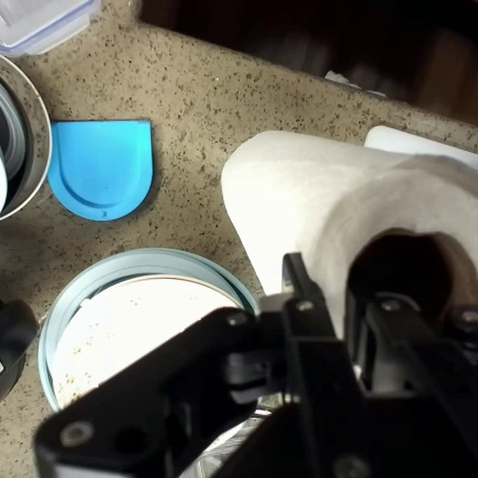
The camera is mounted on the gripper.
Tell me if the blue lid seen at (102, 164) would slide into a 7cm opening without touching the sides. Write 1 for yes and 0 for no.
0
